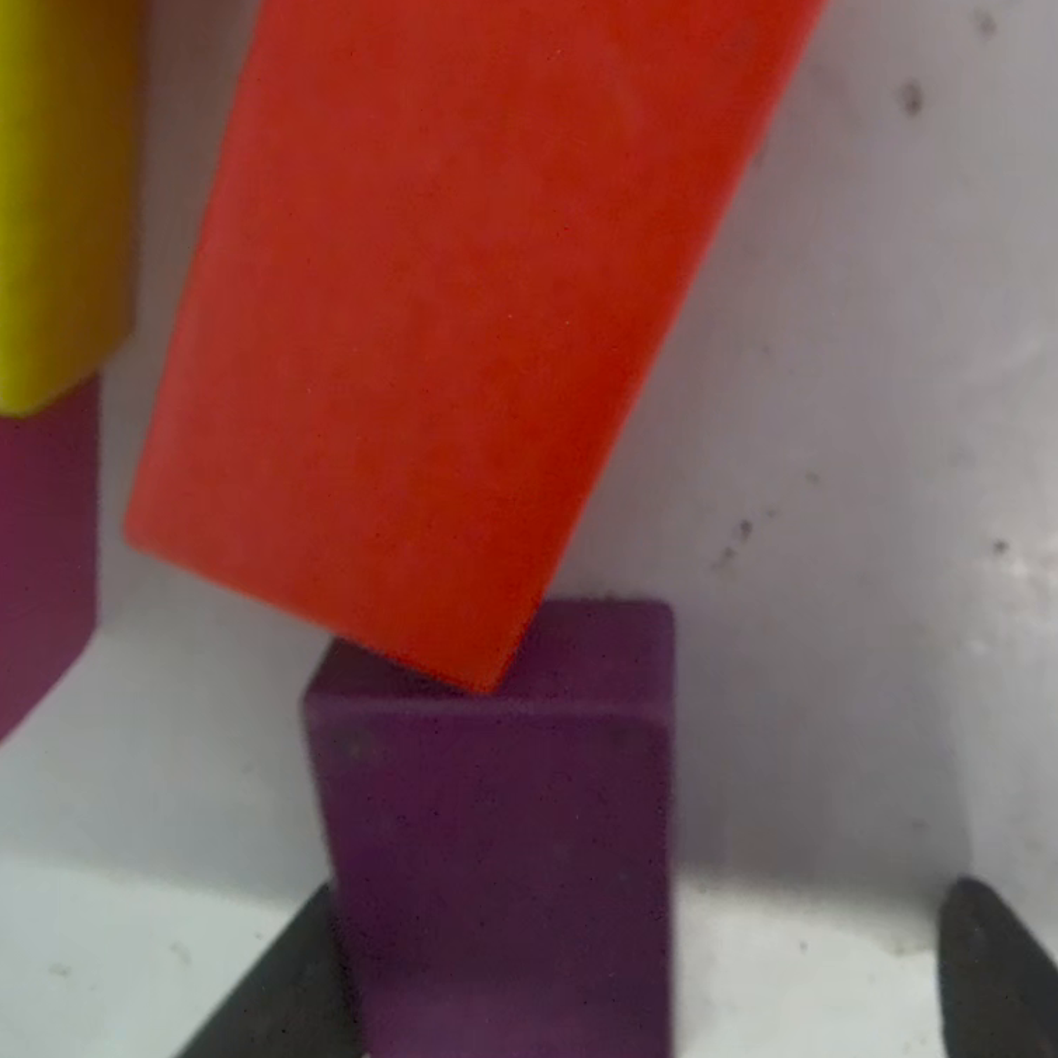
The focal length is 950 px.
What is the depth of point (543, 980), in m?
0.083
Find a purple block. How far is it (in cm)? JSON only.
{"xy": [507, 911], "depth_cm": 8.0}
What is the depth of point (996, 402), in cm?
7.5
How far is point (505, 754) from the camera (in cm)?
7.3
